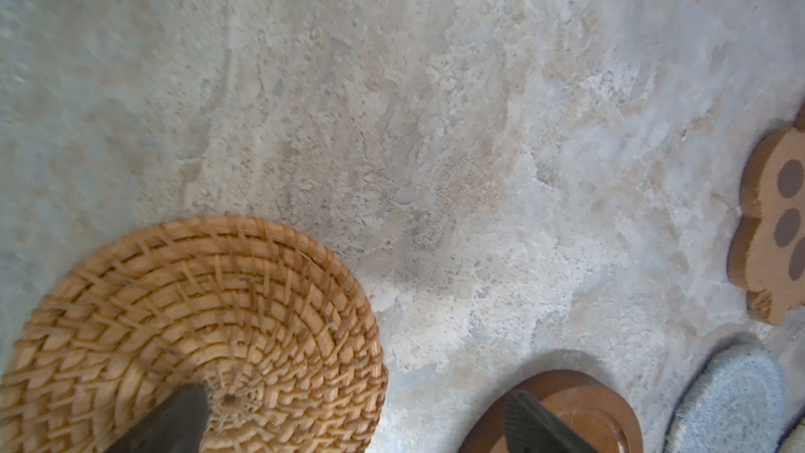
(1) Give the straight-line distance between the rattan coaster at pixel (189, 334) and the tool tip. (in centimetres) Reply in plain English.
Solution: About 5.1cm from the rattan coaster.
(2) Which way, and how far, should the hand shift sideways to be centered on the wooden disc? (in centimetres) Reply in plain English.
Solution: 10.5cm right or so.
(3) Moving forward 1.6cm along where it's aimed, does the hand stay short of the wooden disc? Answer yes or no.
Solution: yes
